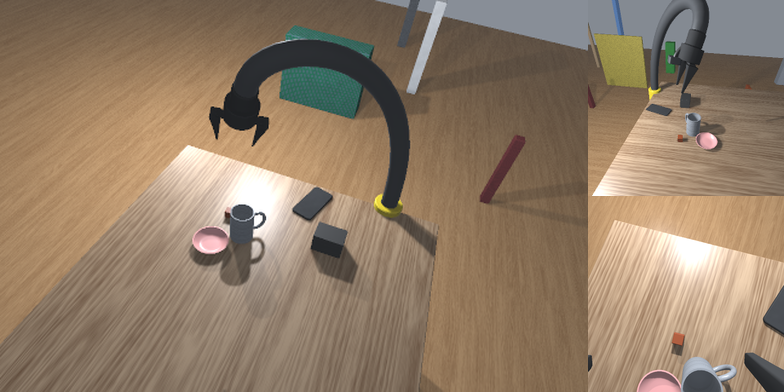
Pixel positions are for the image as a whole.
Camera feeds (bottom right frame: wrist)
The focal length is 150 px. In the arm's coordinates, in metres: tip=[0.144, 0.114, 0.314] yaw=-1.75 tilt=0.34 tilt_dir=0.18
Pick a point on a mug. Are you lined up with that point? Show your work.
Mug: at (704, 381)
Going straight down, the gripper lands at: (682, 335)
Gap right in the image ≈ 0.043 m
Gap up in the image ≈ -0.096 m
Image right, in the arm's axes = (cos(yaw), sin(yaw)) = (cos(-1.75), sin(-1.75)) = (-0.178, -0.984)
Image up, in the arm's axes = (-sin(yaw), cos(yaw)) = (0.984, -0.178)
Move = gap right * image right + gap up * image up = 0.043 * (-0.178, -0.984) + (-0.096) * (0.984, -0.178) = (-0.102, -0.025) m
Goal = tip + move = (0.144, 0.114) + (-0.102, -0.025) = (0.042, 0.089) m
Distance to move = sqrt((-0.102)^2 + (-0.025)^2) = 0.105 m
Lined up (within 0.02 m)? 0.105 >= 0.02, so no
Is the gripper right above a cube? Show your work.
Cube: at (678, 339)
Going straight down, the gripper lands at: (682, 335)
Gap right in the image ≈ -0.009 m
Gap up in the image ≈ -0.008 m
Image right, in the arm's axes = (cos(yaw), sin(yaw)) = (cos(-1.75), sin(-1.75)) = (-0.178, -0.984)
Image up, in the arm's axes = (-sin(yaw), cos(yaw)) = (0.984, -0.178)
Move = gap right * image right + gap up * image up = -0.009 * (-0.178, -0.984) + (-0.008) * (0.984, -0.178) = (-0.006, 0.010) m
Goal = tip + move = (0.144, 0.114) + (-0.006, 0.010) = (0.138, 0.124) m
Distance to move = sqrt((-0.006)^2 + 0.010^2) = 0.012 m
Lined up (within 0.02 m)? 0.012 < 0.02, so yes
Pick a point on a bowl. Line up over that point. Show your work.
Bowl: at (659, 388)
Going straight down, the gripper lands at: (682, 335)
Gap right in the image ≈ -0.054 m
Gap up in the image ≈ -0.111 m
Image right, in the arm's axes = (cos(yaw), sin(yaw)) = (cos(-1.75), sin(-1.75)) = (-0.178, -0.984)
Image up, in the arm's axes = (-sin(yaw), cos(yaw)) = (0.984, -0.178)
Move = gap right * image right + gap up * image up = -0.054 * (-0.178, -0.984) + (-0.111) * (0.984, -0.178) = (-0.100, 0.073) m
Goal = tip + move = (0.144, 0.114) + (-0.100, 0.073) = (0.044, 0.187) m
Distance to move = sqrt((-0.100)^2 + 0.073^2) = 0.124 m
Lined up before the move (within 0.02 m)? 0.124 >= 0.02, so no
